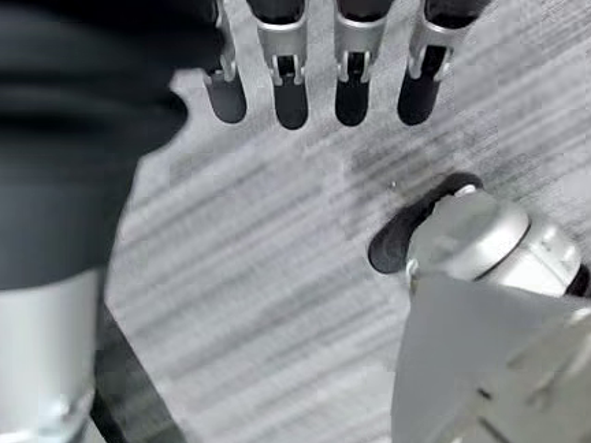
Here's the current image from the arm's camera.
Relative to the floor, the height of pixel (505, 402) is 470 mm.
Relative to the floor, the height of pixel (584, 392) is 478 mm.
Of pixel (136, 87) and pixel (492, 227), pixel (492, 227) is lower.
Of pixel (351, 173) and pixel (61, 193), pixel (351, 173) is lower.
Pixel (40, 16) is 521 mm above the floor.
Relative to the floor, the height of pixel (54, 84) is 518 mm.
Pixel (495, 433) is 474 mm above the floor.
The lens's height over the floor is 566 mm.
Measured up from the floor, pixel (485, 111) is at 0 mm.
